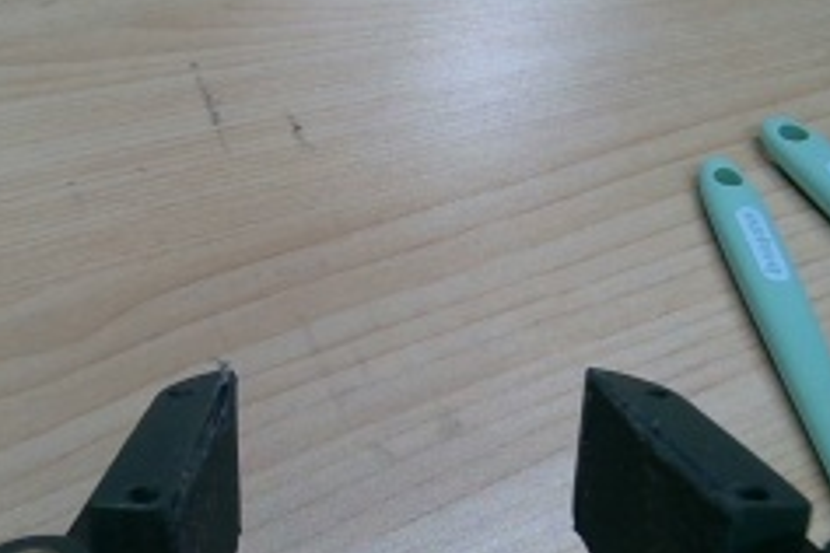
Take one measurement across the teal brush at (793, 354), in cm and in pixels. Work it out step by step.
Physical size ~ 1.3 cm
Endpoints: (774, 363), (825, 340)
Size in pixels = sqrt((825 - 774)**2 + (363 - 340)**2) = 56 px
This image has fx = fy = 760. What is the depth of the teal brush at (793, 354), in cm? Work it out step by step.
Distance = focal length * physical size / size in pixels = 760 * 1.3 / 56 = 17.6 cm
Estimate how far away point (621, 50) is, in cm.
24.0
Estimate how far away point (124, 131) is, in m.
0.214
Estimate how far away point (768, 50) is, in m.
0.242
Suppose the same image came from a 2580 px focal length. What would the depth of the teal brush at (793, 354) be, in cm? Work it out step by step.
Distance = focal length * physical size / size in pixels = 2580 * 1.3 / 56 = 59.9 cm
